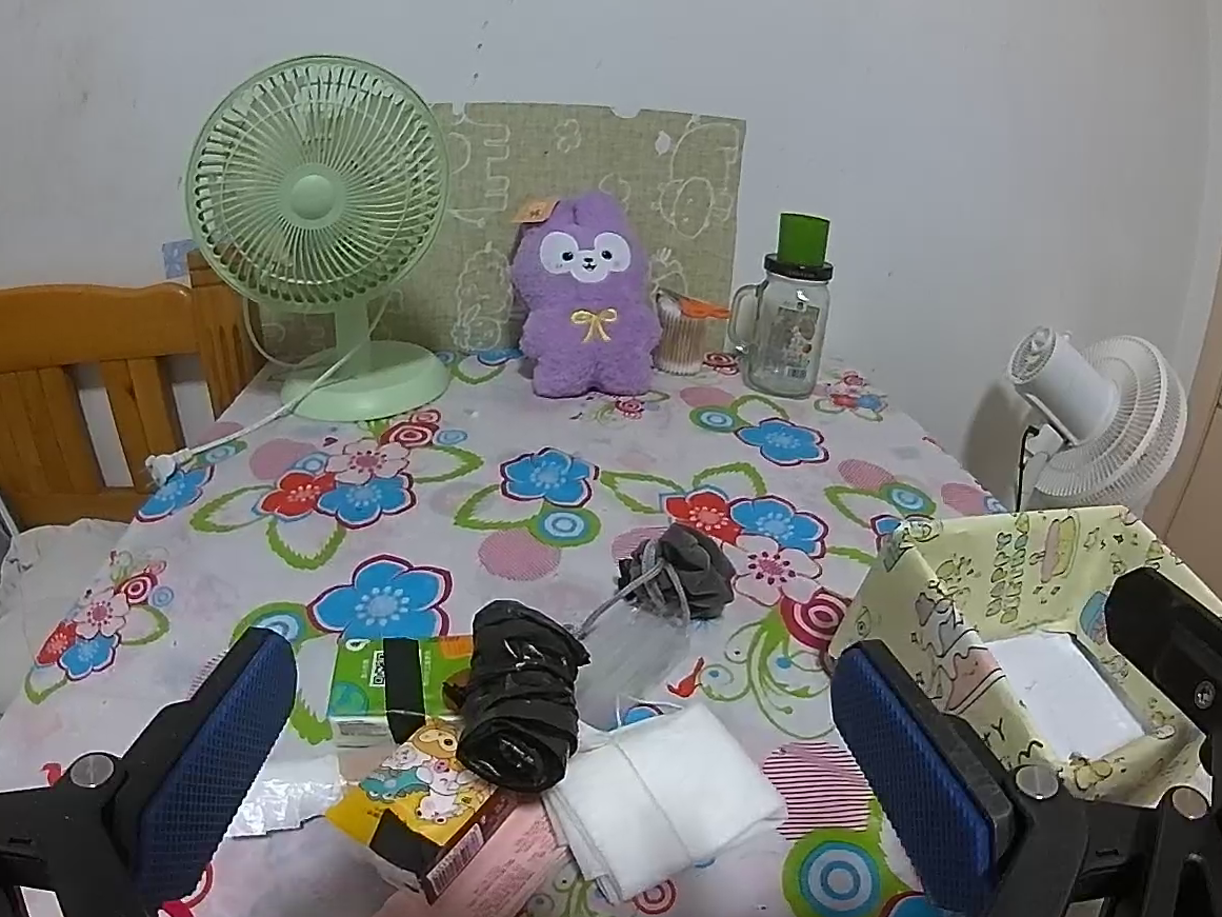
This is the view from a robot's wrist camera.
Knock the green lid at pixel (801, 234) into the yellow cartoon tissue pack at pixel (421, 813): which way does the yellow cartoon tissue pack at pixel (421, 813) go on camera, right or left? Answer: left
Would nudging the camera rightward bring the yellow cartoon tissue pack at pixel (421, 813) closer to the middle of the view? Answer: no
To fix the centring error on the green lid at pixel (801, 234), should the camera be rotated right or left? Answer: right
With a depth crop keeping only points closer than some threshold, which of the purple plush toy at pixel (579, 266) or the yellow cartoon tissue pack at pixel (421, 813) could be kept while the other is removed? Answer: the yellow cartoon tissue pack
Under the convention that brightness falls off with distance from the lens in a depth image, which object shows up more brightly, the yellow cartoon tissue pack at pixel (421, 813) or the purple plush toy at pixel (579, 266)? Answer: the yellow cartoon tissue pack
